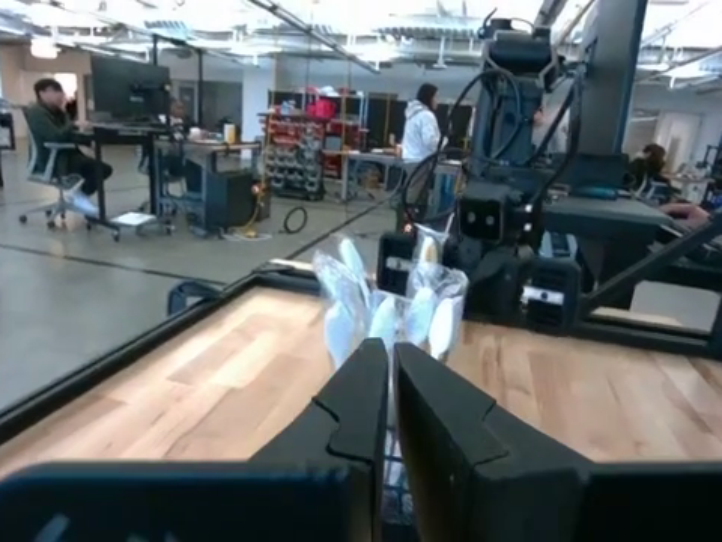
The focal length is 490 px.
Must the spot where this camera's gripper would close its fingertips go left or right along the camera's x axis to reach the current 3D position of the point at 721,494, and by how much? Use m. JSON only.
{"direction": "right", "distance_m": 0.020}

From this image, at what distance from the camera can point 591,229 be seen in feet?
3.424

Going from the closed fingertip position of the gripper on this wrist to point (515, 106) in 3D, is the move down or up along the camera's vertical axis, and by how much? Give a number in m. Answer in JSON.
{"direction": "up", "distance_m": 0.206}

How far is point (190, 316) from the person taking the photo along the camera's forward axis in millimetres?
634

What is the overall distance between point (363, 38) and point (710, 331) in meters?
4.448

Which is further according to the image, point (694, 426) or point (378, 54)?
point (378, 54)

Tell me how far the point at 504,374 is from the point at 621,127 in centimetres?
76.7

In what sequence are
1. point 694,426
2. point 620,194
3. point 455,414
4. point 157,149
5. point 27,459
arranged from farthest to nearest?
1. point 157,149
2. point 620,194
3. point 694,426
4. point 27,459
5. point 455,414

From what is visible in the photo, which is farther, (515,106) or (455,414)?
(515,106)

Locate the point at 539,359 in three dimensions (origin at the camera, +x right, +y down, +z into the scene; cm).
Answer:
(22.8, 11.3, 62.8)

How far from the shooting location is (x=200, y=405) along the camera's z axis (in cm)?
46.3

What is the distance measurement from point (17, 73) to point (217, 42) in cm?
189.4

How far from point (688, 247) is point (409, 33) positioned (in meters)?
4.354

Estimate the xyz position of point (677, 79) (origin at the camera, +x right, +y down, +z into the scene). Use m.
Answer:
(2.656, -1.610, 4.145)

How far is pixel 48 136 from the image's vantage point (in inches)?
131.48

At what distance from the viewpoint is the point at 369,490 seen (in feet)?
0.174

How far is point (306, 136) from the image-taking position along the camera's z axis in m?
4.341

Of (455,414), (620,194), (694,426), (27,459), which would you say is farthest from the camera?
(620,194)

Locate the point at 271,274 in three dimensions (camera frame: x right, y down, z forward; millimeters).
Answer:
(-150, 6, 813)

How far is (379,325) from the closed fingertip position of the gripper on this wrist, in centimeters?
15.2

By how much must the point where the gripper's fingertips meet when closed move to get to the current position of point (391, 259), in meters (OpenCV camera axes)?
(0.024, -0.031, 0.388)

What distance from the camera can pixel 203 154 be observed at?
12.197 ft

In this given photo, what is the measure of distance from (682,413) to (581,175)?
2.708 ft

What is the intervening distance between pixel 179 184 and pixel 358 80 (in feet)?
6.513

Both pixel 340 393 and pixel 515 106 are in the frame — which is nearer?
pixel 340 393

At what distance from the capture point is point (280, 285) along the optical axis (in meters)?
0.796

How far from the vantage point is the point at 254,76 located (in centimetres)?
459.3
